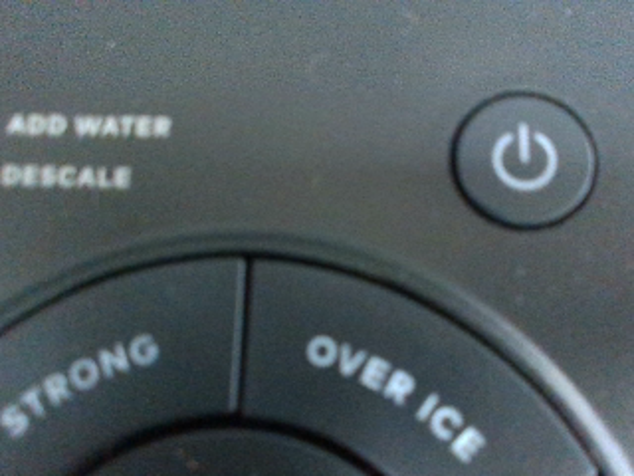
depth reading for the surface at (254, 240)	5cm
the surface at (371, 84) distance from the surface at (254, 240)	2cm
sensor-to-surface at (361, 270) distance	5cm
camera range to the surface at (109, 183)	5cm
